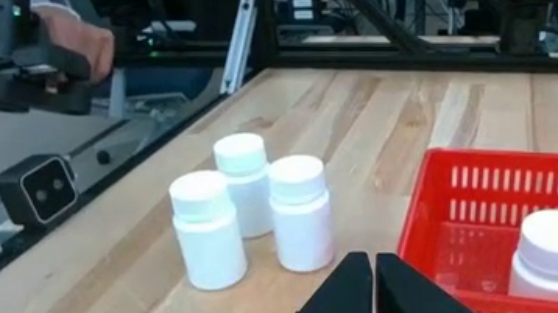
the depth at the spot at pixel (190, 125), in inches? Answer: 23.9
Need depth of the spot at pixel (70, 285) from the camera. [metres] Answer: 0.361
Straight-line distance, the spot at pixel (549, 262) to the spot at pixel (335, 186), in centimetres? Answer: 22.6
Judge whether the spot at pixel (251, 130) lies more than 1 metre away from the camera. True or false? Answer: false
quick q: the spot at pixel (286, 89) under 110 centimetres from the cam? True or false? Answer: true
